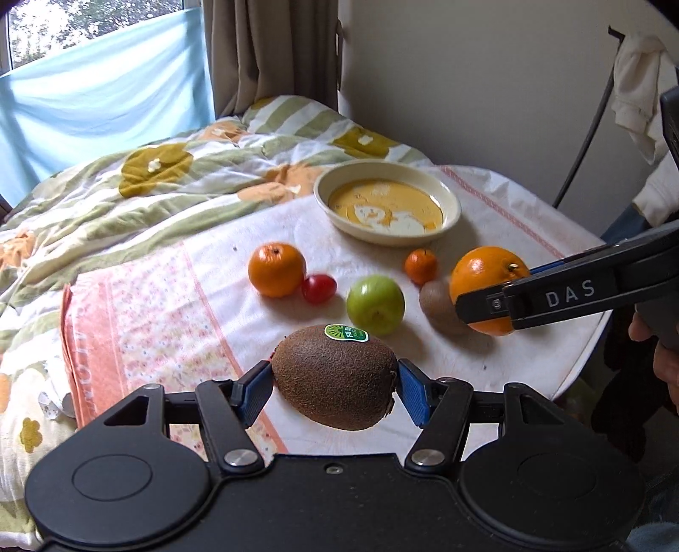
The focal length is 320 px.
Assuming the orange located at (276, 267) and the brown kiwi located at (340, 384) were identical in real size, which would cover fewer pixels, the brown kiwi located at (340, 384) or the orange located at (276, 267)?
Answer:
the orange
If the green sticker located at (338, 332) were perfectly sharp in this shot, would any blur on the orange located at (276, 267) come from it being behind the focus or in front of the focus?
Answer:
behind the focus
